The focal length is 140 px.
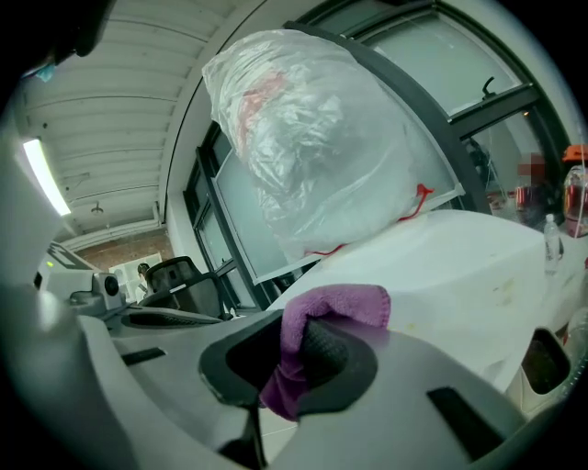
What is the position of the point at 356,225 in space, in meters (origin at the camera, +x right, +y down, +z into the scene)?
(0.067, -0.016, 0.141)

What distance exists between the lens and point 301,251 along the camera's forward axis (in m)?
0.198

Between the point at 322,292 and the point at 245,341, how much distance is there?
5.4cm

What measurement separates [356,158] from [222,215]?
1492 mm

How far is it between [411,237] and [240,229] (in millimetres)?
1375

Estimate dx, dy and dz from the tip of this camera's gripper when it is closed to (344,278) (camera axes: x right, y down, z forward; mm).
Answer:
(62, -11, 36)

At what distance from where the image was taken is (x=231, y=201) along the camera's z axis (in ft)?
4.284

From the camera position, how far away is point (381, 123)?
9.6 cm

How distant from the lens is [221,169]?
1.307 m

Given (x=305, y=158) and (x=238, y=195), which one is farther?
(x=238, y=195)

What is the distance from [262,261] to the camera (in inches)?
48.86

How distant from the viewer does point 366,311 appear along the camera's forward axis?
0.236 feet

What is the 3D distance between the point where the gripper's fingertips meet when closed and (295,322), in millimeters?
27

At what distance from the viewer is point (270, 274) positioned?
1.205 metres

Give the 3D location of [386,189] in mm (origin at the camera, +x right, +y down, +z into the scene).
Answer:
(89, -49, 116)

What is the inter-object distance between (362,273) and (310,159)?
0.401 ft

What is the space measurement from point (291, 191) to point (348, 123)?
0.284ft

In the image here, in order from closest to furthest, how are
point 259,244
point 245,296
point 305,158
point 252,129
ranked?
point 305,158 < point 252,129 < point 259,244 < point 245,296

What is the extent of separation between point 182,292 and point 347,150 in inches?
36.11

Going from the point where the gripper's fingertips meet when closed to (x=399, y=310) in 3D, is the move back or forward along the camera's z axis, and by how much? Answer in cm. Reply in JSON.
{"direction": "back", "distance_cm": 3.4}

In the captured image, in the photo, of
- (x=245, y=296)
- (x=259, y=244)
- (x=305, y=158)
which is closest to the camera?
(x=305, y=158)

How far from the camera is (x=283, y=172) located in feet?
0.448

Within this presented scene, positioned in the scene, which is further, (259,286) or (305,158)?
(259,286)

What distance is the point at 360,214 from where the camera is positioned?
13.1 centimetres

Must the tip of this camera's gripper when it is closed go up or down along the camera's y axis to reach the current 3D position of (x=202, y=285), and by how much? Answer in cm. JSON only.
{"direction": "down", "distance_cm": 22.7}

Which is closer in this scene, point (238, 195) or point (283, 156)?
point (283, 156)

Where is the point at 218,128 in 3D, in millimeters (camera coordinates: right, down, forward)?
(-889, -1315, 1242)
